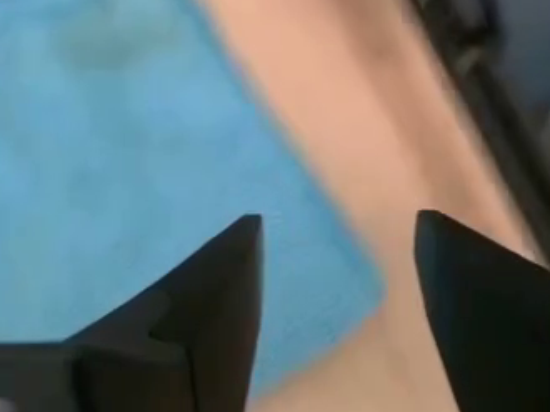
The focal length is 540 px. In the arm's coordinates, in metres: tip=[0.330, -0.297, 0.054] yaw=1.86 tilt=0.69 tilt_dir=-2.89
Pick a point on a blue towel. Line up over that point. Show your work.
Blue towel: at (9, 164)
Spot straight below the gripper: (313, 268)
Gap right in the image: about -0.098 m
Gap up in the image: about 0.032 m
Image right, in the arm's axes = (cos(yaw), sin(yaw)) = (cos(1.86), sin(1.86)) = (-0.285, 0.958)
Image up, in the arm's axes = (-sin(yaw), cos(yaw)) = (-0.958, -0.285)
Move = gap right * image right + gap up * image up = -0.098 * (-0.285, 0.958) + 0.032 * (-0.958, -0.285) = (-0.003, -0.103) m
New position = tip + move = (0.330, -0.297) + (-0.003, -0.103) = (0.327, -0.400) m
Distance to move = sqrt((-0.003)^2 + (-0.103)^2) = 0.103 m
Lined up before moving (within 0.02 m)? 0.103 >= 0.02, so no
